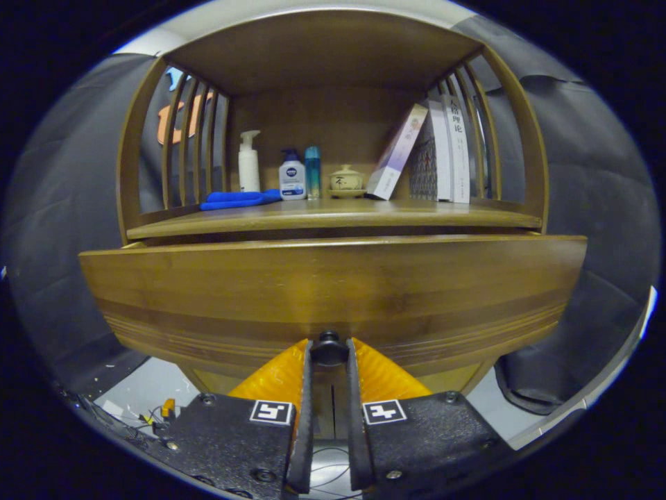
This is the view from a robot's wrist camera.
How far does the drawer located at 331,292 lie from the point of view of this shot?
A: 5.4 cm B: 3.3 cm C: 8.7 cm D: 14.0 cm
D
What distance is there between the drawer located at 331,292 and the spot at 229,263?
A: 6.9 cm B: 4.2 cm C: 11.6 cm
A
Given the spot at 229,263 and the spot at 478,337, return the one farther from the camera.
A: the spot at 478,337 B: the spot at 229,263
A
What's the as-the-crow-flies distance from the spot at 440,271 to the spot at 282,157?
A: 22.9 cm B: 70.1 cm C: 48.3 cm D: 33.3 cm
C
